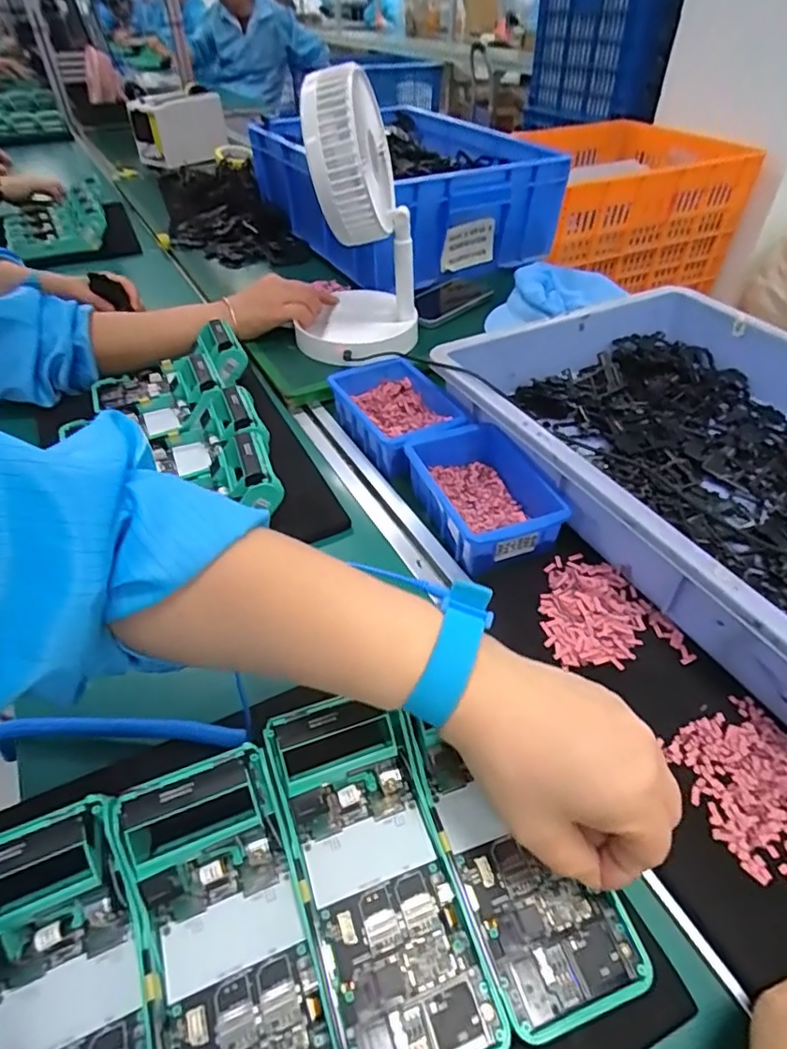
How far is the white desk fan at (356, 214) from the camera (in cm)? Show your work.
Opposite edges: (352, 63), (352, 363)
Real size ~ 35.3 cm
Size in pixels = 363 - 63 = 300 px
Focal length ~ 570 px
Depth = focal length * real size / size in pixels = 570 * 35.3 / 300 = 67.1 cm
